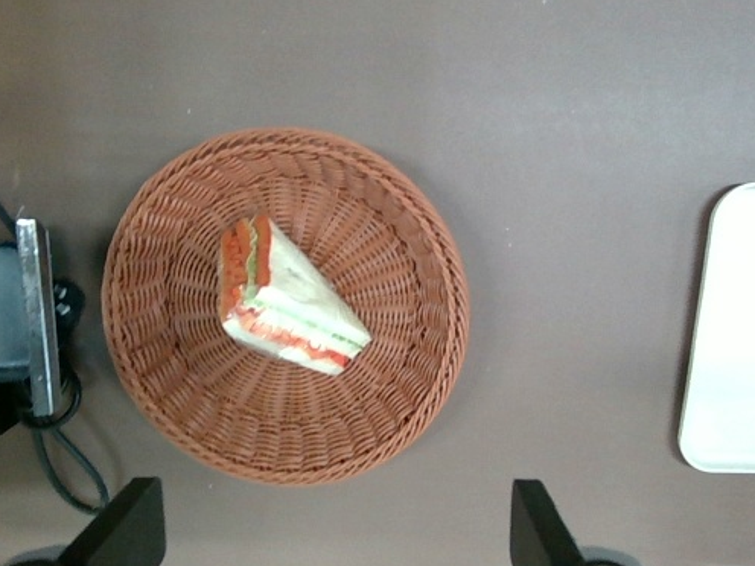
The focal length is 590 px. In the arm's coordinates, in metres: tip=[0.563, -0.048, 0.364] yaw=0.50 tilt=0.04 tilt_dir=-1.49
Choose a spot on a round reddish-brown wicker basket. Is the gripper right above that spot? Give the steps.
Round reddish-brown wicker basket: at (265, 419)
Spot straight below the gripper: (376, 275)
Error right in the picture ~ -0.102 m
Error up in the picture ~ -0.131 m
Picture right, in the arm's axes = (cos(yaw), sin(yaw)) = (cos(0.50), sin(0.50)) = (0.878, 0.479)
Picture up, in the arm's axes = (-sin(yaw), cos(yaw)) = (-0.479, 0.878)
Move = error right * picture right + error up * picture up = -0.102 * (0.878, 0.479) + (-0.131) * (-0.479, 0.878) = (-0.027, -0.164) m
New position = tip + move = (0.563, -0.048) + (-0.027, -0.164) = (0.536, -0.212) m
Length of the move = sqrt((-0.027)**2 + (-0.164)**2) = 0.166 m
Lined up (within 0.02 m)? 0.166 >= 0.02, so no
